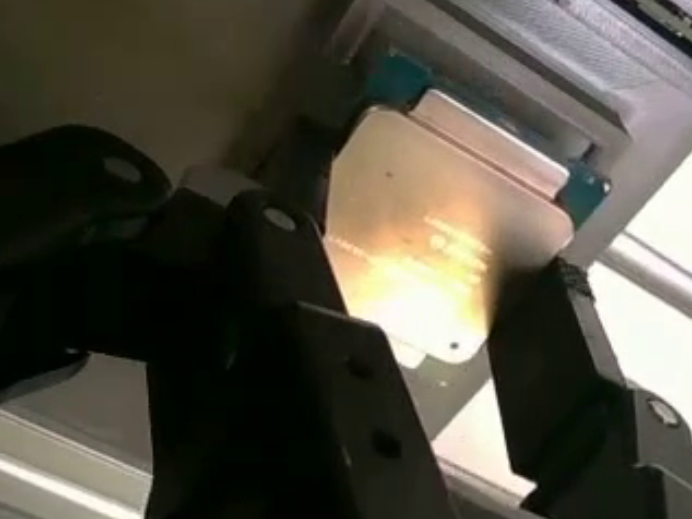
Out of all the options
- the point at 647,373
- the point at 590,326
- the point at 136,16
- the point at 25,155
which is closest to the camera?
the point at 25,155

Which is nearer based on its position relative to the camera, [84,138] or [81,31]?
[84,138]

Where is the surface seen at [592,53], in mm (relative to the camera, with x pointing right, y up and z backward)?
(47, 39, -161)

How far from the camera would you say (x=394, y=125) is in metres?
0.134

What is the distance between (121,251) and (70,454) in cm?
14.8

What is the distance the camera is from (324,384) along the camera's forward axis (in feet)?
0.267

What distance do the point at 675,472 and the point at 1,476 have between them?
19.1 centimetres

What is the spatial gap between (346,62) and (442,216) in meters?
0.035

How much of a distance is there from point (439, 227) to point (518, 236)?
0.014 meters

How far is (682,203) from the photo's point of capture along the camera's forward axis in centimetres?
18.7

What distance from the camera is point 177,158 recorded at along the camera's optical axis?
17.7 cm

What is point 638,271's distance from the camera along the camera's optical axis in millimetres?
196

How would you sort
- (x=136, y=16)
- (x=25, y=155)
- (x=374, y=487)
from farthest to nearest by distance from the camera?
(x=136, y=16) > (x=25, y=155) > (x=374, y=487)

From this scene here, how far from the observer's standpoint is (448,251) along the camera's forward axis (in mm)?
145

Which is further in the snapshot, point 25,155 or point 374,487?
point 25,155

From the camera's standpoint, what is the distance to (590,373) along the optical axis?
0.126m

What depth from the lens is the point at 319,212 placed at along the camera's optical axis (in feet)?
0.432

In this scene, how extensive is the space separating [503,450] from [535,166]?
0.110 m

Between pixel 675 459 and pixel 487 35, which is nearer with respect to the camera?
pixel 675 459

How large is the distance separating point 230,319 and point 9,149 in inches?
1.24

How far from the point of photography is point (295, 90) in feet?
0.554

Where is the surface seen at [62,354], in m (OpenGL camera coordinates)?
(-0.033, -0.011, -0.101)

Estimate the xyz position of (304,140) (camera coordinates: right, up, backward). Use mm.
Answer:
(-6, 19, -140)
